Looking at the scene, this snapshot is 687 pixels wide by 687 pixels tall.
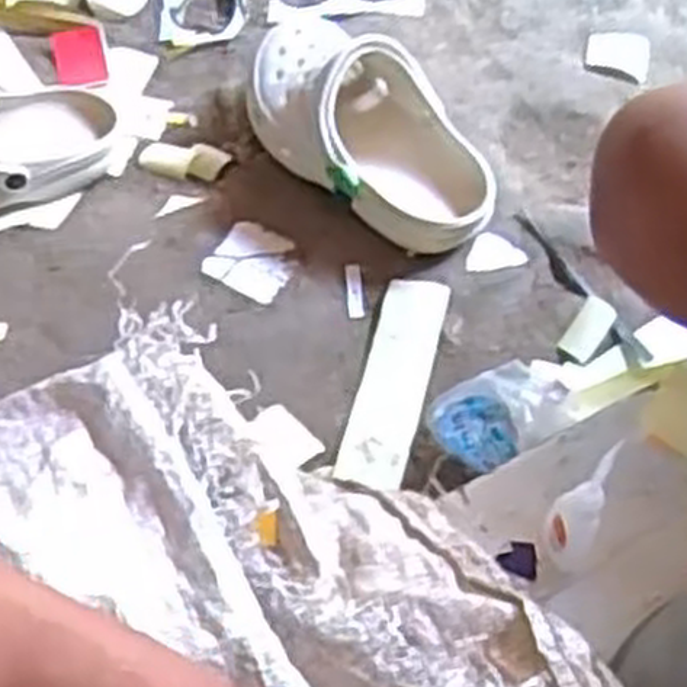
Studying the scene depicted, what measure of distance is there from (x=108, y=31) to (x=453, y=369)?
45.8 cm

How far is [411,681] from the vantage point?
44.6cm

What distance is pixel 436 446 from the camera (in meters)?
0.772

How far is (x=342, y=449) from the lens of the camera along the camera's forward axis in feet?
2.511

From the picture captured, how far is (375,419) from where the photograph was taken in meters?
0.775

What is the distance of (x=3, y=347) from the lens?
0.819m

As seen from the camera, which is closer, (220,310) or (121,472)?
(121,472)

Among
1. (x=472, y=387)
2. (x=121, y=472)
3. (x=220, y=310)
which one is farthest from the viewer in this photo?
(x=220, y=310)

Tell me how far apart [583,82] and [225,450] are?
531mm

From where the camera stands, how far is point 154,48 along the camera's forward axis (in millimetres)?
1030

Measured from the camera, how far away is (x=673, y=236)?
57.0 cm

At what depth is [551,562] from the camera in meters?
0.604

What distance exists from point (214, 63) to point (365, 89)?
168 millimetres

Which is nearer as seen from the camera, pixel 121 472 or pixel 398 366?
pixel 121 472

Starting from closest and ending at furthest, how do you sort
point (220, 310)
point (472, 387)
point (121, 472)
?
point (121, 472) → point (472, 387) → point (220, 310)

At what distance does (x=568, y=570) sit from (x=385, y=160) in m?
0.375

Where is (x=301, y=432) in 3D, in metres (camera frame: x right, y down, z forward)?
(-0.027, 0.059, 0.773)

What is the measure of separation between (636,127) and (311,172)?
34.1 centimetres

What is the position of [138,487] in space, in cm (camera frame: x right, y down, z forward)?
(-8.5, 6.0, 48.7)

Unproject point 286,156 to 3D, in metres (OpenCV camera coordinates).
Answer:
(-0.041, -0.138, 0.875)

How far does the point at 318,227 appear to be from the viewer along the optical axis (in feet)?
2.836

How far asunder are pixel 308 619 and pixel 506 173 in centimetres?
49.5
